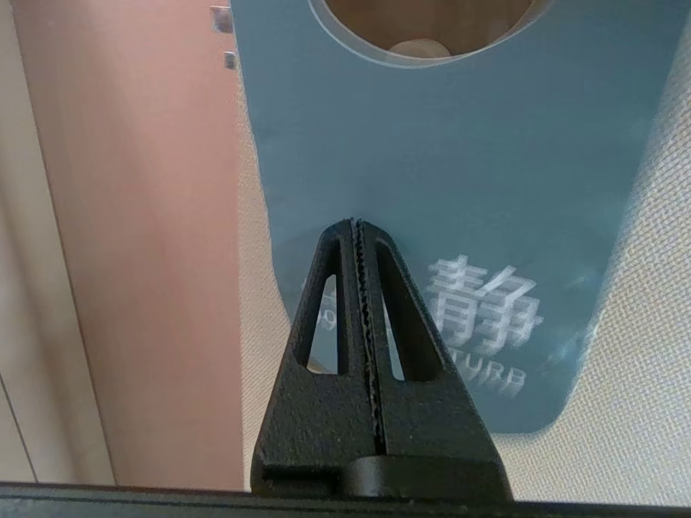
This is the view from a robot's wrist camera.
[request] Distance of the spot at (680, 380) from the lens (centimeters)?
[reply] 14.6 centimeters
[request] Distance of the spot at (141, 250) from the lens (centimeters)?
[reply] 42.7 centimeters
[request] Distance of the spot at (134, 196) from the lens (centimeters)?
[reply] 39.9 centimeters
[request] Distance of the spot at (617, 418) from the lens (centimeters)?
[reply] 15.9 centimeters
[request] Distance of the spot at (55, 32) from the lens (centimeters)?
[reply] 35.6 centimeters
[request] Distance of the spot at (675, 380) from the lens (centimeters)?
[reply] 14.7 centimeters
